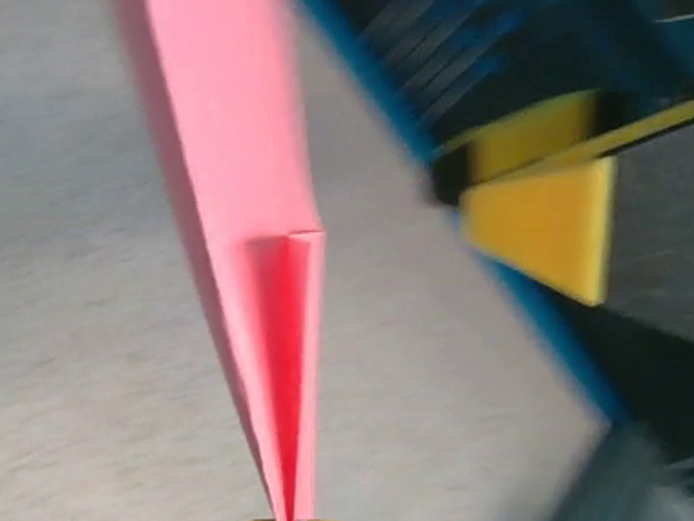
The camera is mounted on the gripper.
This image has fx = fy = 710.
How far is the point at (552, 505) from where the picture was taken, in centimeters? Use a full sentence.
The range from the camera to the point at (552, 505) is 56.5 cm.
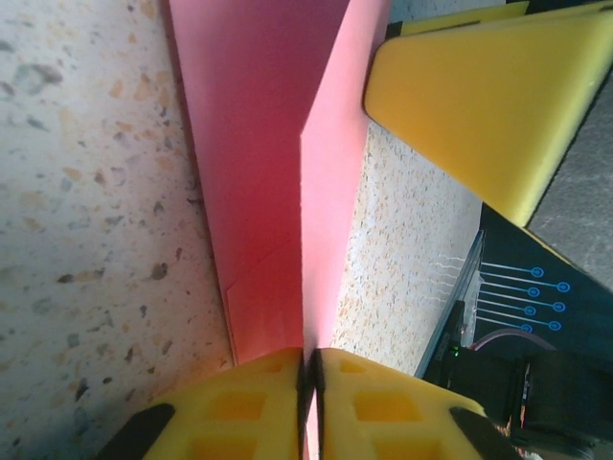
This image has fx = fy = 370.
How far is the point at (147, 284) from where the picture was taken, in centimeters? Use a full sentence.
The range from the camera to the point at (147, 284) is 6.9 cm.
